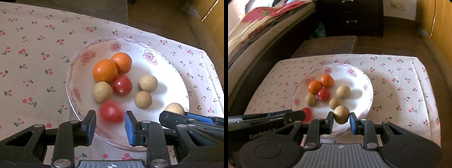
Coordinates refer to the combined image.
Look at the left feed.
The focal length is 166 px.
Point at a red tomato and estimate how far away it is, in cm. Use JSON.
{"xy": [110, 111], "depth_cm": 20.5}
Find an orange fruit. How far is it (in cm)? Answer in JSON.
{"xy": [105, 71], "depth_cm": 22.6}
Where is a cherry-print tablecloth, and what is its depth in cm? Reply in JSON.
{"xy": [2, 68], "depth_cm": 20.6}
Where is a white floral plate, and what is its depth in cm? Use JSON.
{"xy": [167, 68], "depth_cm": 27.8}
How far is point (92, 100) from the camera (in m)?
0.22
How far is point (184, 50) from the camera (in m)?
0.37
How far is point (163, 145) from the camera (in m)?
0.07
